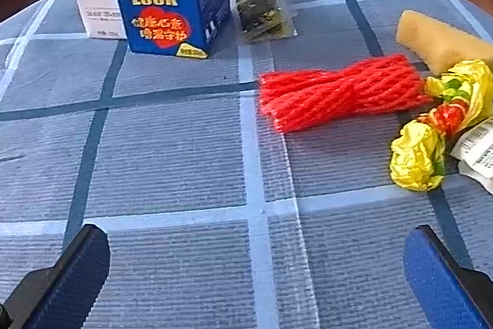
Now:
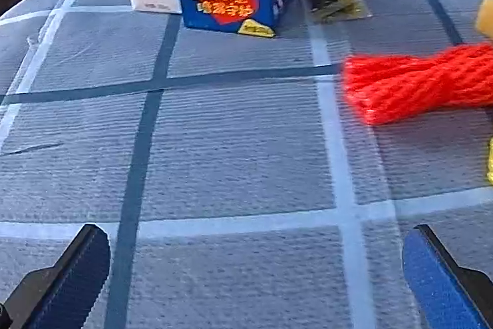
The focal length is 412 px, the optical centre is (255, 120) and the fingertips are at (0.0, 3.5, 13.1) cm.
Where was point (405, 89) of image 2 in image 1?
[309, 100]
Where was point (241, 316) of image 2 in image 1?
[161, 295]
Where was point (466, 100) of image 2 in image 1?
[373, 108]
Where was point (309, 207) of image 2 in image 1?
[223, 204]
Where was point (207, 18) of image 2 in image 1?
[148, 43]
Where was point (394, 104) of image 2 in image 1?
[298, 113]
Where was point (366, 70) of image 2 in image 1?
[277, 85]
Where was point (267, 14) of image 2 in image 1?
[200, 38]
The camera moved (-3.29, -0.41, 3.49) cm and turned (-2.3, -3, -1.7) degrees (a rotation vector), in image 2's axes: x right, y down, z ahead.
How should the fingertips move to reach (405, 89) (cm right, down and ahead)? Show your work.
Match in image 1: (309, 100)
Lens distortion: too large to triangulate
Depth by eye: about 20.8 cm
Right of the camera: about 8.0 cm
Down from the camera: about -1.6 cm
Offset = (right, down, depth) - fingertips = (8.0, -1.6, 20.8) - (0.0, 3.5, 13.1) = (8.0, -5.1, 7.7) cm
If I closed now, would that point be between the fingertips? no
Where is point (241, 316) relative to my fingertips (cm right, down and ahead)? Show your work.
Match in image 1: (161, 295)
Lens distortion: too large to triangulate
Depth by eye: about 15.8 cm
Right of the camera: about -0.6 cm
Down from the camera: about 8.2 cm
Offset = (right, down, depth) - fingertips = (-0.6, 8.2, 15.8) - (0.0, 3.5, 13.1) = (-0.6, 4.7, 2.7) cm
If I closed now, would that point be between the fingertips? no
